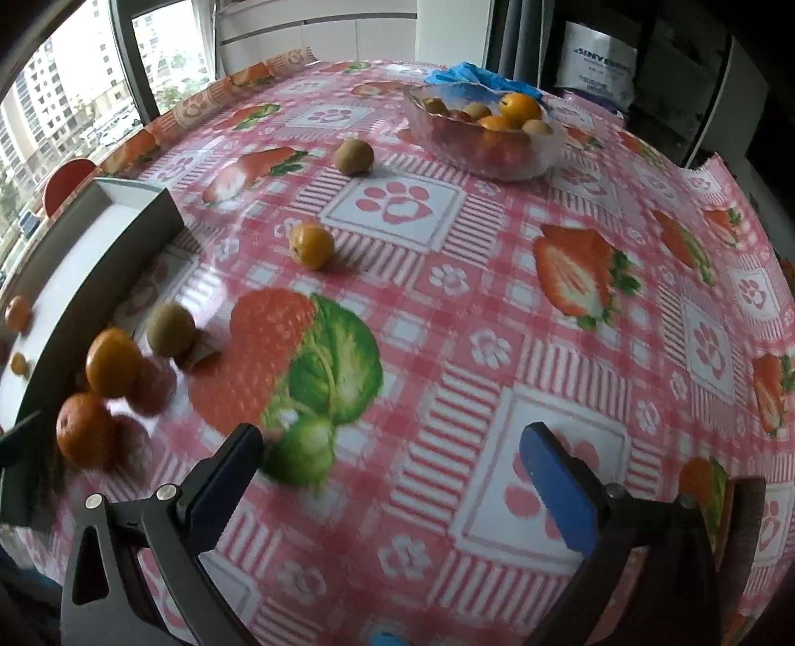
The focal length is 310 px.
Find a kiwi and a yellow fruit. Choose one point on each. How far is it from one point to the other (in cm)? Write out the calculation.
Kiwi: at (354, 158), depth ≈ 17.9 cm
Yellow fruit: at (310, 241), depth ≈ 13.7 cm
Difference across the image ≈ 7.7 cm
Depth difference = 17.9 - 13.7 = 4.2 cm
Total distance = √(difference across the image² + depth difference²) = √(7.7² + 4.2²) = 8.8 cm
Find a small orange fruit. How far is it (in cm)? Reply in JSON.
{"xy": [517, 106], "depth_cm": 17.3}
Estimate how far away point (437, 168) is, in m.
0.198
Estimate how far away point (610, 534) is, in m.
0.047
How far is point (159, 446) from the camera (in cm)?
10.8
